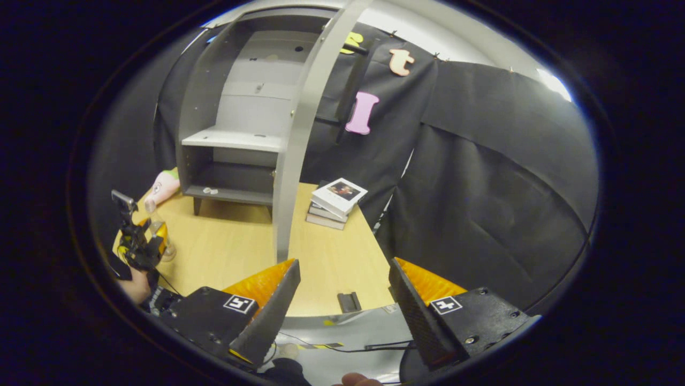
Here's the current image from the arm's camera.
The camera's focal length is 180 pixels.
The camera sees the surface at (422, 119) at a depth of 0.892 m.
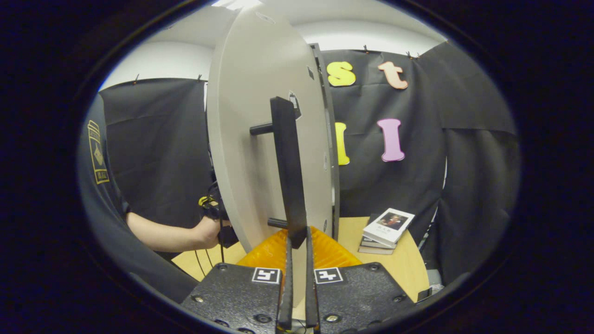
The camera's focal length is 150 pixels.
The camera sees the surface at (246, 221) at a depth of 0.108 m.
